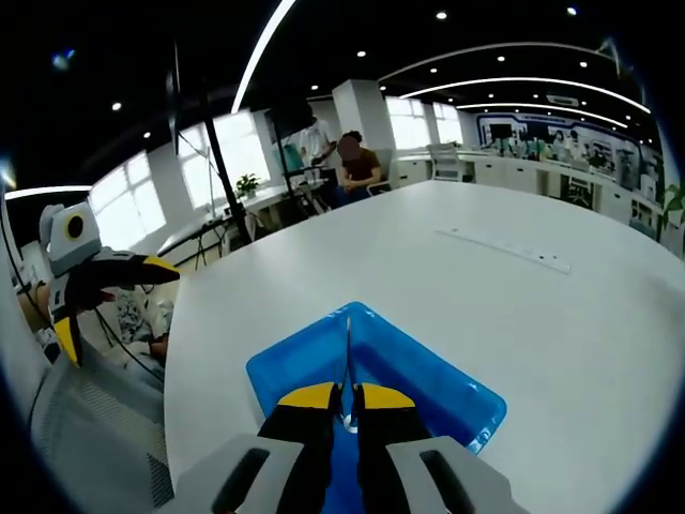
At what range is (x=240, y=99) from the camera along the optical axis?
8.304 ft

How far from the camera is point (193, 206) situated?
334.9 cm

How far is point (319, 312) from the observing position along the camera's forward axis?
0.30 m

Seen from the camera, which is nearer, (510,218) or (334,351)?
(334,351)

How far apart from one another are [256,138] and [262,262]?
4.24 meters

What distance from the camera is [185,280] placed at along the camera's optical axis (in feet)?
1.82

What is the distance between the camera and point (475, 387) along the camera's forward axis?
11.3cm

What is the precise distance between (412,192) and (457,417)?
0.84m

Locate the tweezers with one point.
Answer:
(348, 347)

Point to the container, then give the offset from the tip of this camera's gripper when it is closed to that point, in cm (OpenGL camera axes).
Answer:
(428, 387), offset (6.1, -2.6, -2.7)

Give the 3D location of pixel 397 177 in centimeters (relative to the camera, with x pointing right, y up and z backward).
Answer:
(81.7, 152.4, -326.9)

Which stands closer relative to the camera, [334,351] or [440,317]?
[334,351]

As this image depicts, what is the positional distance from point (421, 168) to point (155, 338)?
132.45 inches

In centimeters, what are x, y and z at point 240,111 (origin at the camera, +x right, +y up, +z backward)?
(-201.0, 309.3, -314.3)

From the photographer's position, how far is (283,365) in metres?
0.19

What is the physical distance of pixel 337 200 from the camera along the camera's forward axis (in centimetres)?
213.8

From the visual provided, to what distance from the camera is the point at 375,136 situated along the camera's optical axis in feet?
11.54

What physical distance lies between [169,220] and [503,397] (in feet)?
15.35
